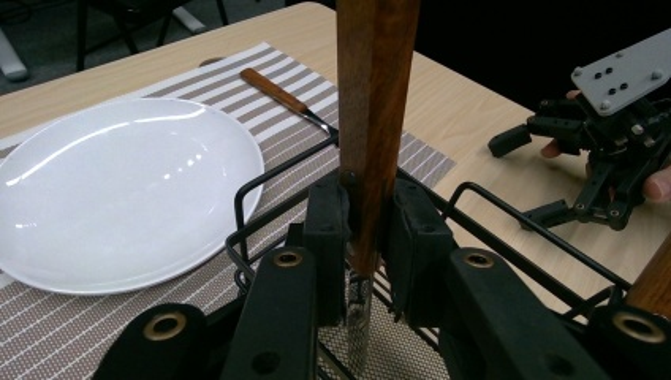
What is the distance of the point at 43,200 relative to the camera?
0.850ft

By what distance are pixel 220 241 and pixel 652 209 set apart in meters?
0.406

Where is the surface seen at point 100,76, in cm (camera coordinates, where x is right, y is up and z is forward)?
(-25.9, 12.5, 37.7)

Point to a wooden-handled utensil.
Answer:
(372, 119)

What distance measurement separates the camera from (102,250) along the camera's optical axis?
241 mm

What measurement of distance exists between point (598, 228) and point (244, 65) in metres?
0.416

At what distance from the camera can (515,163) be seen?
36.2cm

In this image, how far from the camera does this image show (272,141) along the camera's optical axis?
34.0cm

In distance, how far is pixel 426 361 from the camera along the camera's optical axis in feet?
0.718

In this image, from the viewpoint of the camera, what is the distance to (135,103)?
0.324m

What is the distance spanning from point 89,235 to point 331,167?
0.660 ft

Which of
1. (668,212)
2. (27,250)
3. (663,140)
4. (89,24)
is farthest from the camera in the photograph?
(89,24)

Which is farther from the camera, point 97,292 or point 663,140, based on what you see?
point 663,140

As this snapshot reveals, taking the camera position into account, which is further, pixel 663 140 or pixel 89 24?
pixel 89 24

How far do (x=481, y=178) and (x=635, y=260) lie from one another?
143 mm

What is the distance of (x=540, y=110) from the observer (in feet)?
1.124

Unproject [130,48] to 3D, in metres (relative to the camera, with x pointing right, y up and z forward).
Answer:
(-0.593, 0.412, 0.991)

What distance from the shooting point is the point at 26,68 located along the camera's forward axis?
50.57 inches
